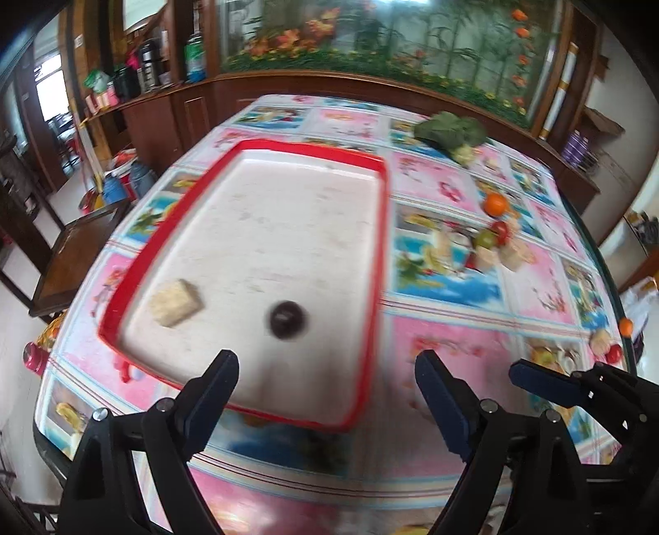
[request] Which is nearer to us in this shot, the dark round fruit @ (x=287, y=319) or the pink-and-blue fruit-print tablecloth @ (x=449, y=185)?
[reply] The dark round fruit is closer to the camera.
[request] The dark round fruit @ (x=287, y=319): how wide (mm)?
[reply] Best guess: 26 millimeters.
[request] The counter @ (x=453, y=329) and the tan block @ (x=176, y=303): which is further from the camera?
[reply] I'd go with the counter.
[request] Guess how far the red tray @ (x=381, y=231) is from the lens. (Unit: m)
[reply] The red tray @ (x=381, y=231) sits about 0.213 meters away.
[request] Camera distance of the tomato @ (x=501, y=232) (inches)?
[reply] It's 9.2 inches away.
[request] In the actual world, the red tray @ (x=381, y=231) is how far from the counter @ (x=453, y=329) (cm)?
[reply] They're about 10.6 centimeters apart.
